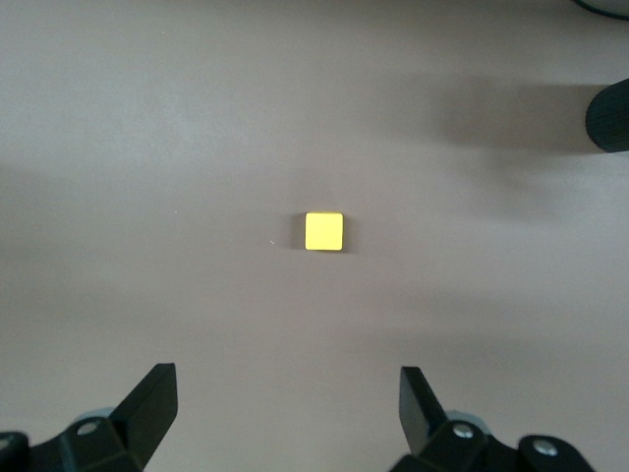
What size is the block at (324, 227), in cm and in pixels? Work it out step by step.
Physical size ≈ 5.1 cm
Edge pixels: (324, 212), (324, 250)
Size in pixels = 250 - 212 = 38 px
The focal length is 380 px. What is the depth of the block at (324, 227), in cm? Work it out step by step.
Distance = focal length · physical size / size in pixels = 380 · 5.1 / 38 = 51.0 cm
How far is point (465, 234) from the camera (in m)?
0.563
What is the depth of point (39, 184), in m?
0.562
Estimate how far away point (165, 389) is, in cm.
13.9
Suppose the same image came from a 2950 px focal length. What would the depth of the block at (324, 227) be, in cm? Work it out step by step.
Distance = focal length · physical size / size in pixels = 2950 · 5.1 / 38 = 395.9 cm
